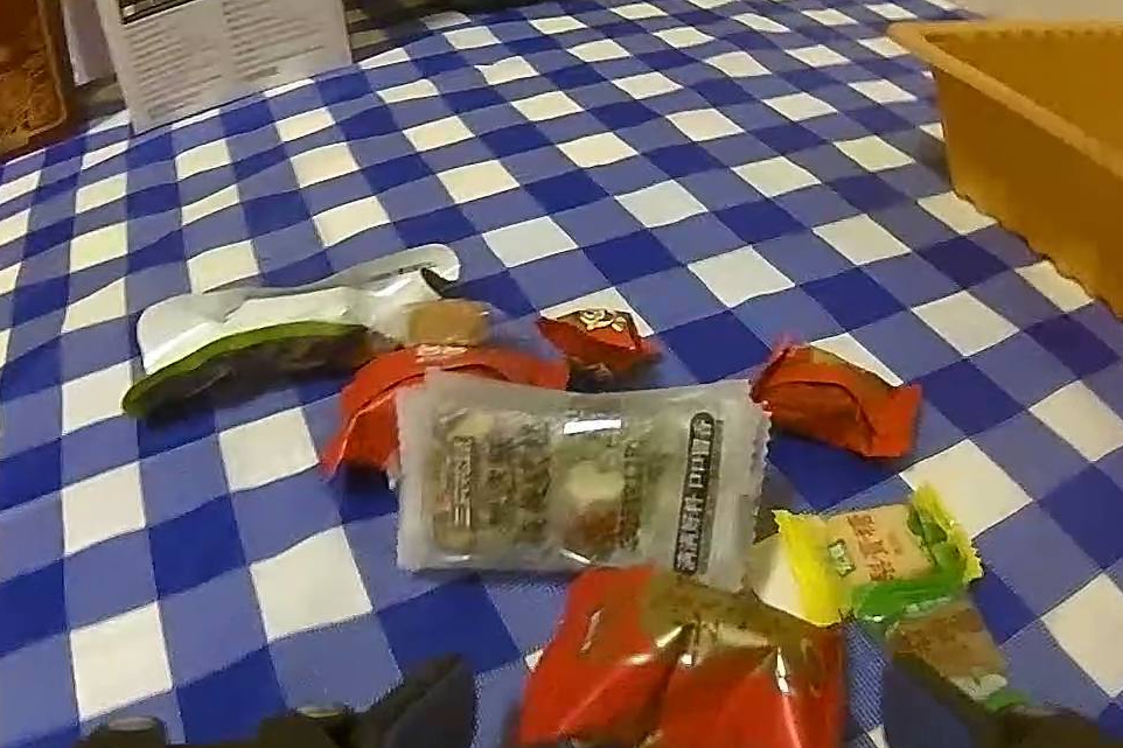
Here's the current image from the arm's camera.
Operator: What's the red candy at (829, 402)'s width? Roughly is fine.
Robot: 0.02 meters
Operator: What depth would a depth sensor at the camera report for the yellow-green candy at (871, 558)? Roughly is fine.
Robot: 0.20 meters
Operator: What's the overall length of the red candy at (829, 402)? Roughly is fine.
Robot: 0.05 meters
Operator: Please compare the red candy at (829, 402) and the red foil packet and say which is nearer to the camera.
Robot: The red foil packet
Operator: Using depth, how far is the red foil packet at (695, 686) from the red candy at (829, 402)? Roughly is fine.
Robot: 0.10 meters
